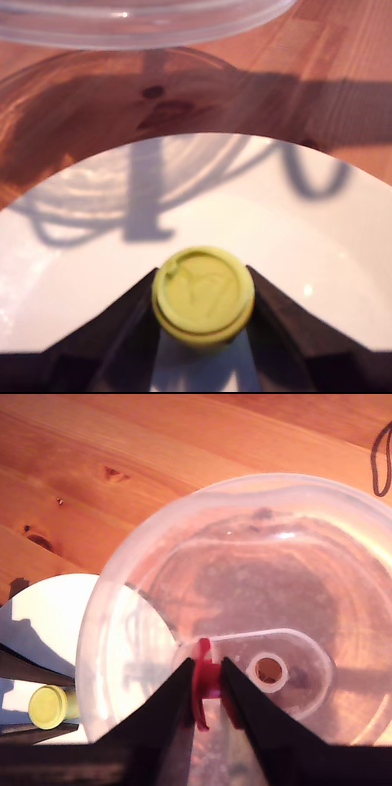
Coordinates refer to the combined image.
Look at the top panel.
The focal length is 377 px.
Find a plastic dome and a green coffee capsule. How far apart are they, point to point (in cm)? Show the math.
Plastic dome: at (107, 19), depth ≈ 12.0 cm
Green coffee capsule: at (204, 296), depth ≈ 10.8 cm
Offset across the image ≈ 9.0 cm
Depth offset = 12.0 - 10.8 = 1.2 cm
Straight-line distance = sqrt(offset across the image^2 + depth offset^2) = sqrt(9.0^2 + 1.2^2) = 9.1 cm
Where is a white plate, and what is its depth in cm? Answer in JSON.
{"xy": [358, 241], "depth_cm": 15.4}
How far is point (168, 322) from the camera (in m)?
0.106
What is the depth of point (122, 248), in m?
0.163
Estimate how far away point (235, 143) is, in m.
0.187
